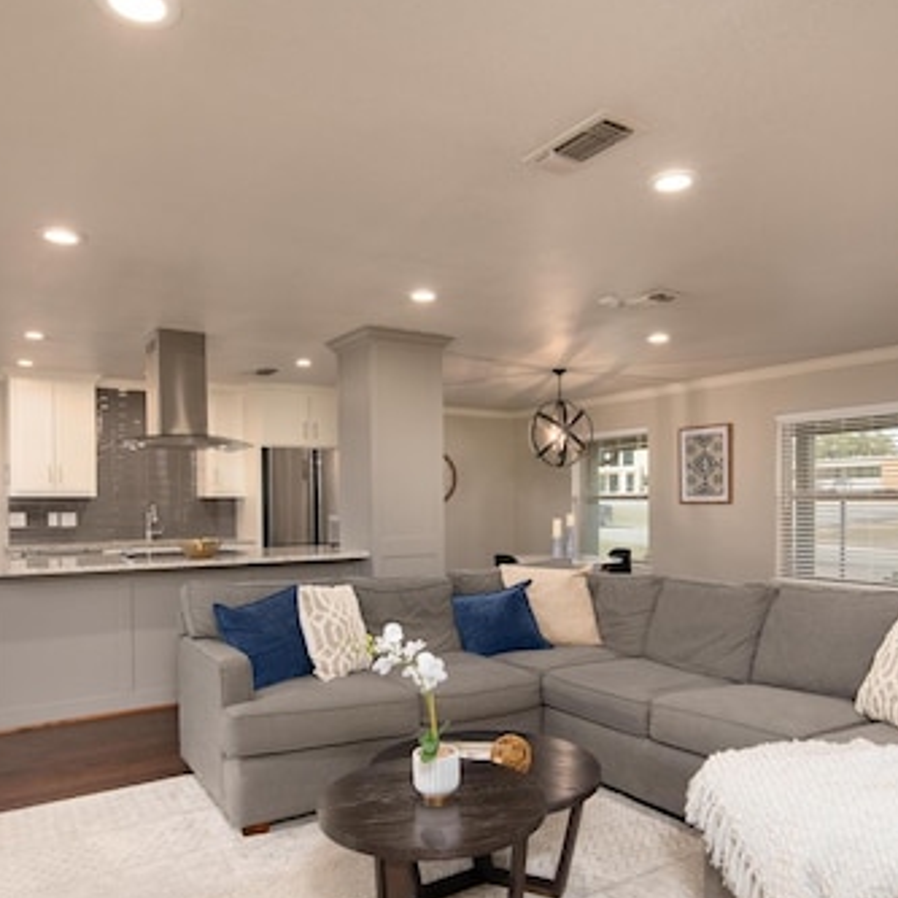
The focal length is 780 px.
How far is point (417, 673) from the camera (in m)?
2.22
